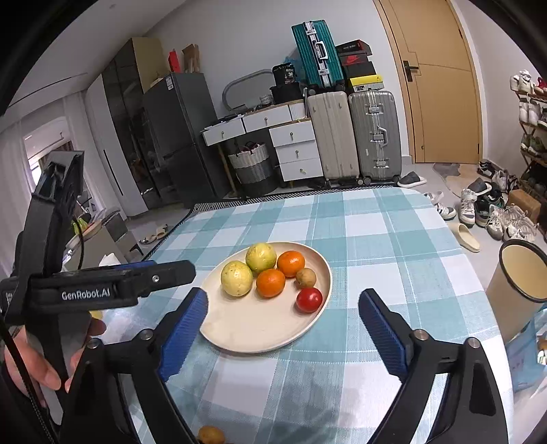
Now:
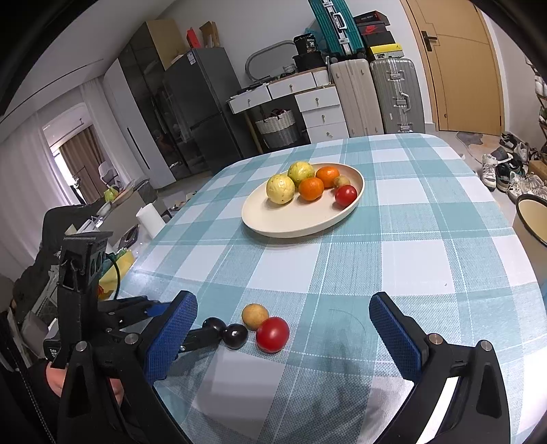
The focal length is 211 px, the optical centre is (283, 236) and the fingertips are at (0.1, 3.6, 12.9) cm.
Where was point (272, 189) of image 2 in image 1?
[226, 283]
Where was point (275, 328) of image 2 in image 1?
out of view
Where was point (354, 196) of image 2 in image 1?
[318, 303]
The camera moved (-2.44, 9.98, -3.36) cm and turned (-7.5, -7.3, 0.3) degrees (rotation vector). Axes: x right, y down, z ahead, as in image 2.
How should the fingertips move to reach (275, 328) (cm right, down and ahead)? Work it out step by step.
In image 1: out of view, so can't triangulate
Estimated depth ≈ 16.0 cm
Right of the camera ≈ -0.6 cm
Down from the camera ≈ 7.4 cm
Offset = (right, down, depth) − fingertips = (-0.6, 7.4, 16.0) − (0.1, 3.6, 12.9) = (-0.7, 3.8, 3.1) cm
Would closing now pinch that exact spot? no
